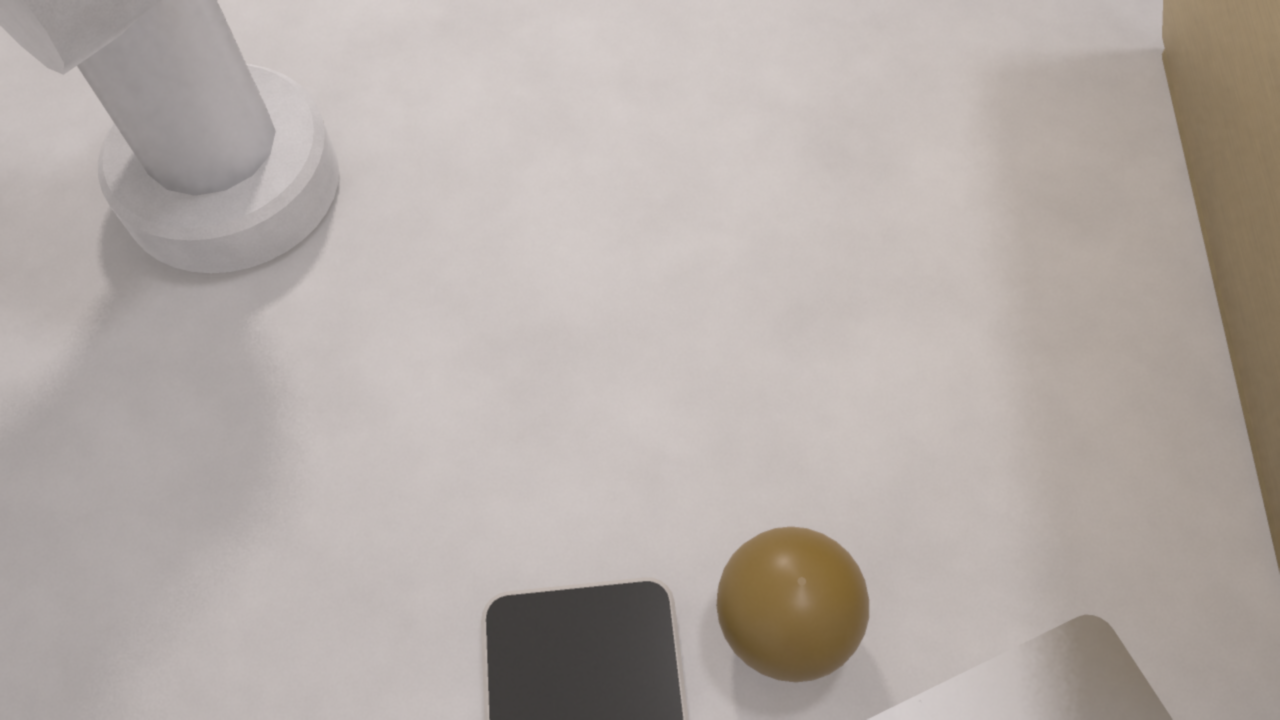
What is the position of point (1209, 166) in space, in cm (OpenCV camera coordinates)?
(25.1, -8.5, 47.8)

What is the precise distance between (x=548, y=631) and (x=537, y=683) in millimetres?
20

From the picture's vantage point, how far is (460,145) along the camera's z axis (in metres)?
0.546

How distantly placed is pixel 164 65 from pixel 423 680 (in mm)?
260

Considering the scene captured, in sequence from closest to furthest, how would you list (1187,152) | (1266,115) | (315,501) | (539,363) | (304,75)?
(1266,115) → (315,501) → (539,363) → (1187,152) → (304,75)

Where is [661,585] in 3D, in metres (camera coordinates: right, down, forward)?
(0.009, 0.089, 0.430)

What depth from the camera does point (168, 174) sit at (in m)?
0.478

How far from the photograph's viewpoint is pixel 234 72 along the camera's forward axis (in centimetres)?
45.6

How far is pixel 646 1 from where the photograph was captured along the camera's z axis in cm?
59.2

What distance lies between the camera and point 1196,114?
1.618ft

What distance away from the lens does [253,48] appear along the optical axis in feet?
1.895

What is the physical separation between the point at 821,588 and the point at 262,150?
0.314 m

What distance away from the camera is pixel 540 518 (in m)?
0.453

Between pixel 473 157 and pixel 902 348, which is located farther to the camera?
pixel 473 157

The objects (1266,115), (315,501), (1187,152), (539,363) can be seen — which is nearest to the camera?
(1266,115)

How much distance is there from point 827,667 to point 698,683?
0.057 m

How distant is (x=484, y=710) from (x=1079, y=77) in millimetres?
429

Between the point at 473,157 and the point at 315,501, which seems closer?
the point at 315,501

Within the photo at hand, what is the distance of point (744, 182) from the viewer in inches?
21.02

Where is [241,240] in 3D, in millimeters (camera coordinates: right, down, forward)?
(-180, -54, 490)

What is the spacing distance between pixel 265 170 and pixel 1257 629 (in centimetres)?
46.2

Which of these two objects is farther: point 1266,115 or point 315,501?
point 315,501

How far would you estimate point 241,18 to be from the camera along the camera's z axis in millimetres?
588
